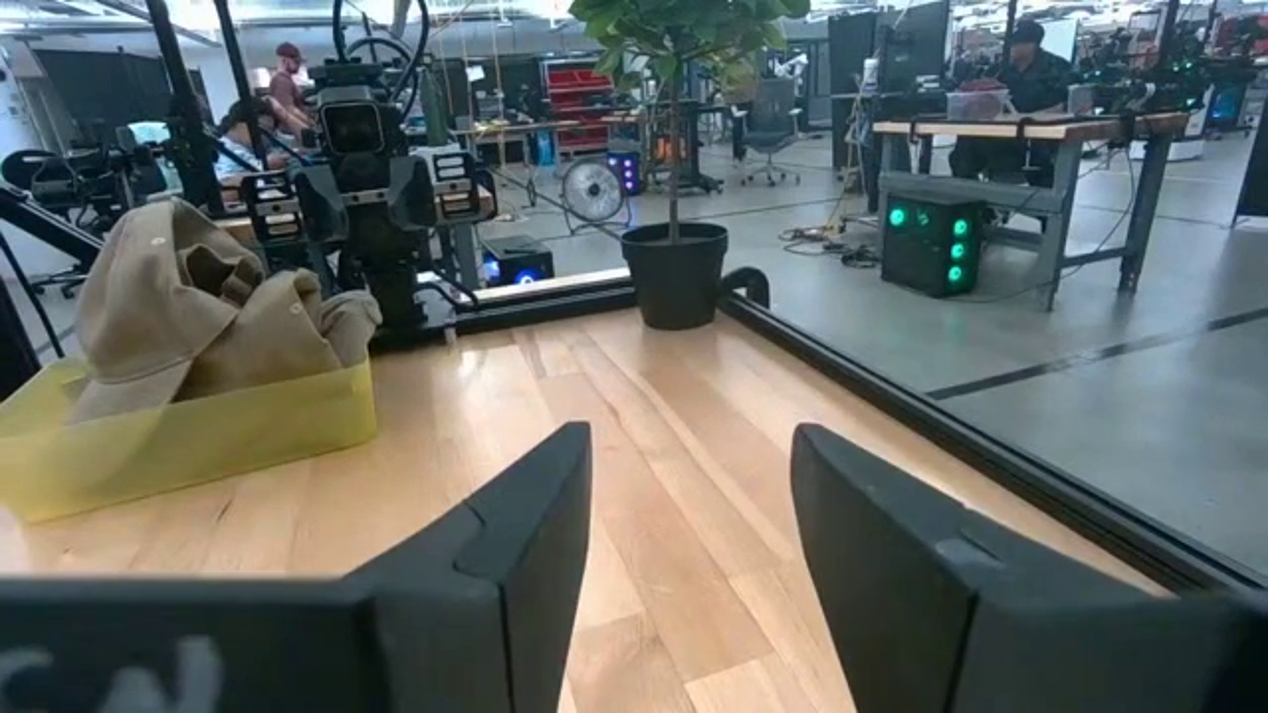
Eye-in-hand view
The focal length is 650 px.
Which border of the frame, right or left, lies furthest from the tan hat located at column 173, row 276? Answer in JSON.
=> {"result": "right"}
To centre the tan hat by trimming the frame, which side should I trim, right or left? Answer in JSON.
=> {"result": "right"}
